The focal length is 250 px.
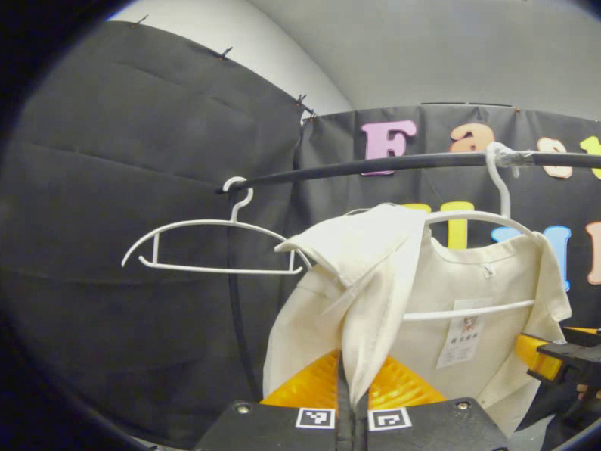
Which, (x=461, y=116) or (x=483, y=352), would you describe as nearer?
(x=483, y=352)

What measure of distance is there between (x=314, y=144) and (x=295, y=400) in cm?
134.8

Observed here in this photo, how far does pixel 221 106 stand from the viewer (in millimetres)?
928

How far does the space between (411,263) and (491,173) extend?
162mm

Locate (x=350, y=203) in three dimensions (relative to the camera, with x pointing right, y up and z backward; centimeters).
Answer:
(22.1, 11.4, -106.1)

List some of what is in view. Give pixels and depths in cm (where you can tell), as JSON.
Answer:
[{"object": "empty white hanger", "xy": [208, 243]}, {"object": "cream shirt", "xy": [472, 292], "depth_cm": 18.9}, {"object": "black upright pole", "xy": [236, 292], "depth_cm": 50.2}, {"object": "black rail", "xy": [397, 165], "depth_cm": 28.3}]

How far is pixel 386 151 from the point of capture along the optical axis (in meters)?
1.091

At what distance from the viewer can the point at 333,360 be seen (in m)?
0.121

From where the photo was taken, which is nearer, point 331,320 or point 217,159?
point 331,320

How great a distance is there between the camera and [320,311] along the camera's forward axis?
0.492 feet

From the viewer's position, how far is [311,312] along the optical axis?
15.1 cm

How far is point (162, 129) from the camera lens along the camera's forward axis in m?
0.725

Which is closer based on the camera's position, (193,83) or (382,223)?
(382,223)

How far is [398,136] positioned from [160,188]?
43.08 inches

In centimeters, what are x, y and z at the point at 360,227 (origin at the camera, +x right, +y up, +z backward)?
(4.2, -0.1, -16.6)

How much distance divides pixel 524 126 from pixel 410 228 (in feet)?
4.339

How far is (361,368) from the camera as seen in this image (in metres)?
0.099

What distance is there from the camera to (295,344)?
0.495 feet
